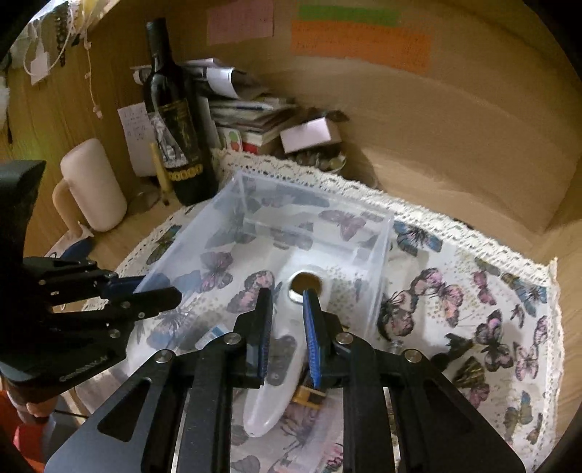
- Work out how far the spot at (228, 90) is from the camera's viewpoint. No need to be exact.
- Roughly 24 centimeters
- distance from camera to the spot at (183, 274)? No need to be exact.
- Roughly 18 centimeters
- Tell me the distance from the viewpoint to the spot at (248, 414). No need to be exact.
- Roughly 13 centimeters
- Pick the nearer of the spot at (250, 90) and the spot at (235, 180).
- The spot at (235, 180)
- Tell me by how much the spot at (197, 123) is farther from the camera than the spot at (156, 106). No need to be exact.
- Roughly 5 centimeters
